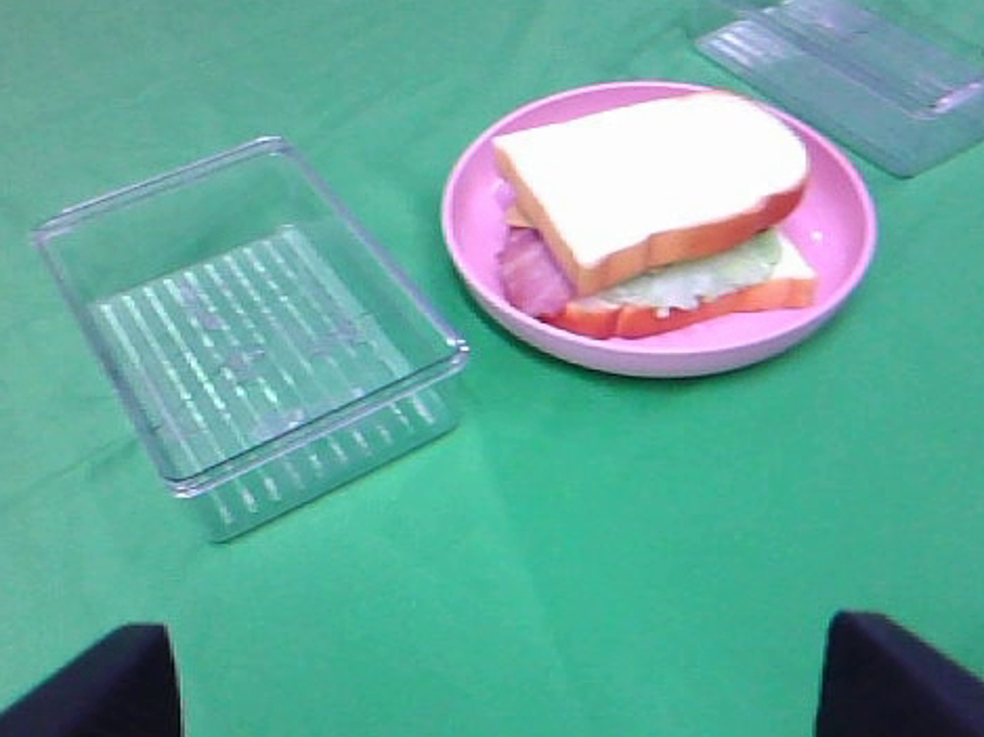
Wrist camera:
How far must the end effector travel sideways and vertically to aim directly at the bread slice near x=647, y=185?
7.6 centimeters right, 0.3 centimeters up

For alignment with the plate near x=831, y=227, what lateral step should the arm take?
17.3 centimeters right

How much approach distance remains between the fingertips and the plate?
41.2 centimeters

